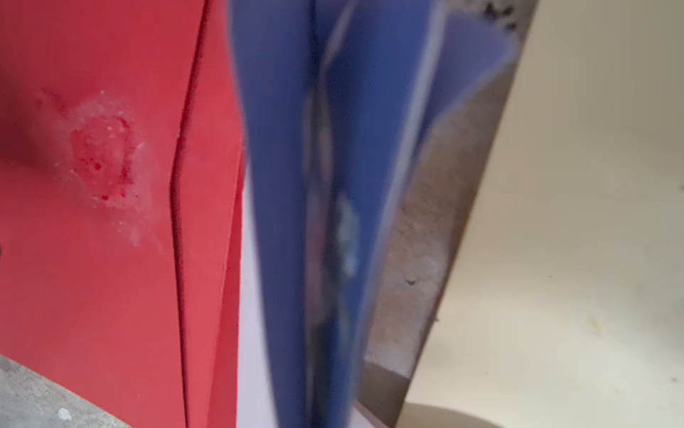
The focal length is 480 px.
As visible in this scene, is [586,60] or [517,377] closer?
[586,60]

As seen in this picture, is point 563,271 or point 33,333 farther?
point 33,333

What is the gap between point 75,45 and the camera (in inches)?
4.85

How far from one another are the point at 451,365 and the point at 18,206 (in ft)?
0.487

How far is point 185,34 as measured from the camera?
112 millimetres

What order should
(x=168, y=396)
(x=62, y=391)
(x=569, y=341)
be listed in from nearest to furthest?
(x=569, y=341), (x=168, y=396), (x=62, y=391)

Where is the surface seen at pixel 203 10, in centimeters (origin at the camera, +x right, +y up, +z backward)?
(-3.3, 4.4, -10.9)

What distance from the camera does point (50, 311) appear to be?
0.171 m

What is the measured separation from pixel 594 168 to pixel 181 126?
3.76 inches

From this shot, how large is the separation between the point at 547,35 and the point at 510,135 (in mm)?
19

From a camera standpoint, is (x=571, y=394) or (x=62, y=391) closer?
(x=571, y=394)

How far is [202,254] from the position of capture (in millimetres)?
135

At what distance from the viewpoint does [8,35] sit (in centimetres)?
12.9

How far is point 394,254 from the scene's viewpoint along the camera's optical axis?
121mm

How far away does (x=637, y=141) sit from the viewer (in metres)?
0.097

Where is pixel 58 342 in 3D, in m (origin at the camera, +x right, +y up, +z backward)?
(-0.112, -0.047, -0.176)

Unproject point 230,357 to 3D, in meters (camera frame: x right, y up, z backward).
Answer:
(-0.036, -0.043, -0.148)

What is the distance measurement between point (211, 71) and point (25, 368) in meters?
0.161

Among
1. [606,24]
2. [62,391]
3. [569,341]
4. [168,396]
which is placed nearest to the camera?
[606,24]

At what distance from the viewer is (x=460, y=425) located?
0.441ft

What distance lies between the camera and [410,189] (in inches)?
4.41

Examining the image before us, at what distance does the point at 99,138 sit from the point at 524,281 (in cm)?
11.8
